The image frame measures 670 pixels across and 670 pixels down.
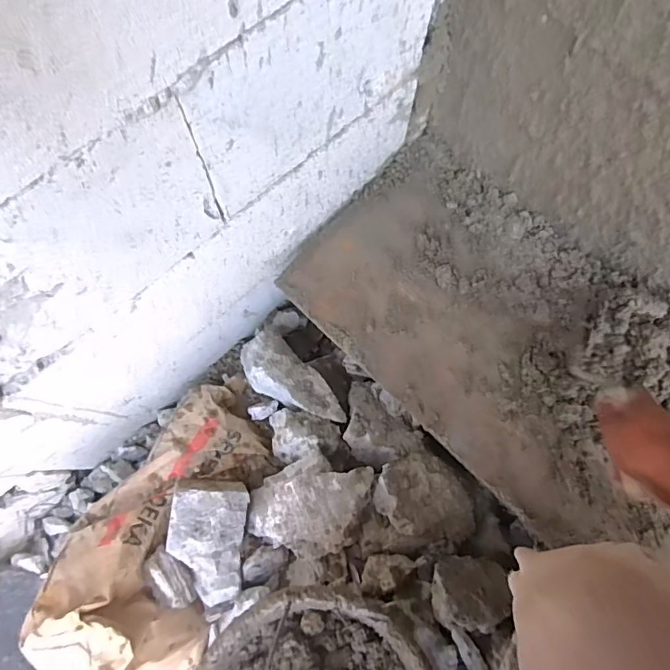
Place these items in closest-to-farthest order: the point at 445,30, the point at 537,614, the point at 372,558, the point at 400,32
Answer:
1. the point at 537,614
2. the point at 400,32
3. the point at 445,30
4. the point at 372,558

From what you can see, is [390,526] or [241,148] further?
[390,526]

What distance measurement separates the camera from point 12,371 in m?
0.491

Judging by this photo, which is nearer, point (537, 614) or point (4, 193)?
point (4, 193)

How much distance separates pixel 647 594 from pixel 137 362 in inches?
23.57

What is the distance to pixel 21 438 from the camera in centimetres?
58.1

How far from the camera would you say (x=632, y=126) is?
49.4 centimetres

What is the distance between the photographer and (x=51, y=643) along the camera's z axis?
553 mm

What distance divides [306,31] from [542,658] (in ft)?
1.714

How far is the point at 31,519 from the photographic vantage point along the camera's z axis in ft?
2.598

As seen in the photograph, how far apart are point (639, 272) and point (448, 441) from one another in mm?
328

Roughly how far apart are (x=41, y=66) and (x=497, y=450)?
598mm

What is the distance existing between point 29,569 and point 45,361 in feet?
1.525

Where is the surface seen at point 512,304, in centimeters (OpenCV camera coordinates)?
(25.2, -4.3, 68.8)

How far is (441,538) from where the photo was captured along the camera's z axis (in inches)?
25.18

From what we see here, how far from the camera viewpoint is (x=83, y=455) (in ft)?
2.544

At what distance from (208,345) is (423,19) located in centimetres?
53.8

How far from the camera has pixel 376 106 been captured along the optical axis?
1.956 feet

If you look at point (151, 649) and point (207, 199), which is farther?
point (151, 649)

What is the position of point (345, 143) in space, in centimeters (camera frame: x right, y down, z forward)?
(1.3, -23.6, 60.7)

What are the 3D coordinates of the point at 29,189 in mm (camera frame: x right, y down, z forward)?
(-204, -97, 331)

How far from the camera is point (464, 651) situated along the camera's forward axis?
1.959 feet

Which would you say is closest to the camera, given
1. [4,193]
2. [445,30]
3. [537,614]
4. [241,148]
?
[4,193]
